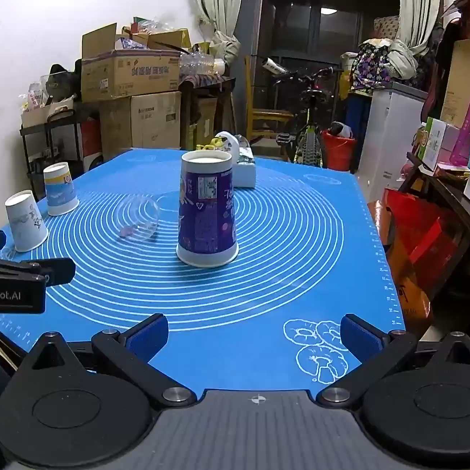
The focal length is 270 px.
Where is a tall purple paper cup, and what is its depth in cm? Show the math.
Location: (208, 240)
Edges: (207, 150), (207, 267)
Size in pixels = 267 - 150 = 117 px
Real size ~ 13.3 cm
Depth = focal length * real size / size in pixels = 270 * 13.3 / 117 = 30.7 cm
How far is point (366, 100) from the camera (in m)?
1.764
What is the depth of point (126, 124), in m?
1.023
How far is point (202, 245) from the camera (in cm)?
30.1
